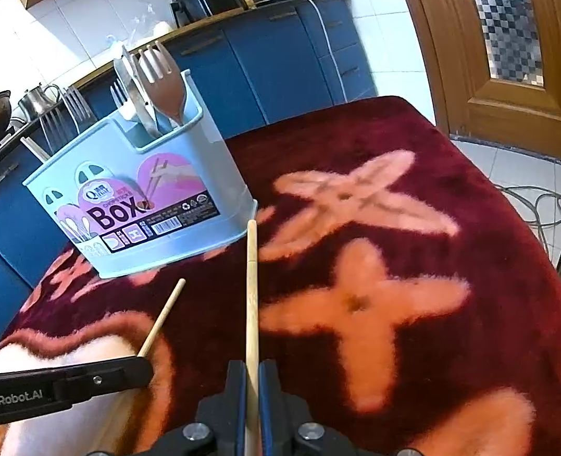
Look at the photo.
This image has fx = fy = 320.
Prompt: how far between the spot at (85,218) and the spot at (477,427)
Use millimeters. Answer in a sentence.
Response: The 3D distance between the spot at (85,218) and the spot at (477,427) comes to 317 mm.

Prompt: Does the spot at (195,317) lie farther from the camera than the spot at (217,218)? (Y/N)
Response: N.

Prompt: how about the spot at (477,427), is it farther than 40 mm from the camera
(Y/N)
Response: Y.

